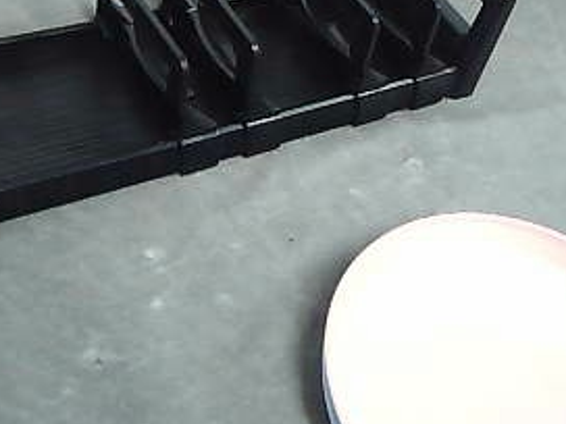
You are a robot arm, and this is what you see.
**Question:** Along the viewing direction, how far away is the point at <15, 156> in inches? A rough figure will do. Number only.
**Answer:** 20

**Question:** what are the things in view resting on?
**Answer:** they're both resting on a grey, slightly speckled surface.

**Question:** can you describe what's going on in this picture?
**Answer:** a black rack with upright dividers runs along the top of a mottled grey surface. a round, pale dish-like object sits at the lower right, looking very bright and partly cut off by the edge of the photo.

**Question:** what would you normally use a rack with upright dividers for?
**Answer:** it's normally used to hold things like plates or lids upright and separated.

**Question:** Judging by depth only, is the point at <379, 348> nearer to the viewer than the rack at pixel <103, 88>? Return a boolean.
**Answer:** true

